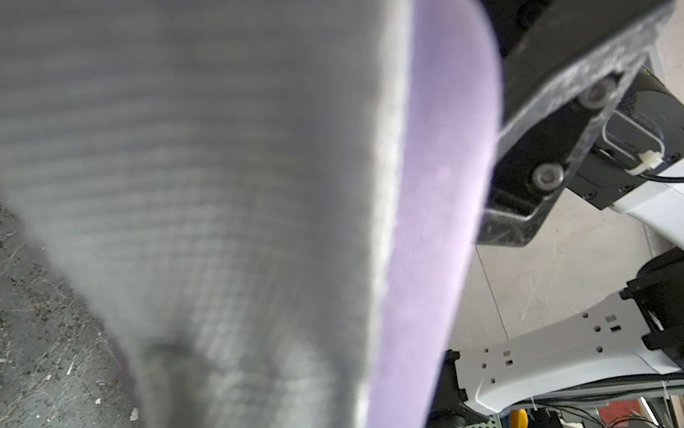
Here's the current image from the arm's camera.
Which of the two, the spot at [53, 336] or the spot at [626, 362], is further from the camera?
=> the spot at [626, 362]
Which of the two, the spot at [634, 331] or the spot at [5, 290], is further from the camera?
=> the spot at [634, 331]
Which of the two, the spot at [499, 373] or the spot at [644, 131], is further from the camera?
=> the spot at [499, 373]
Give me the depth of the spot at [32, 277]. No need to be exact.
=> approx. 20cm
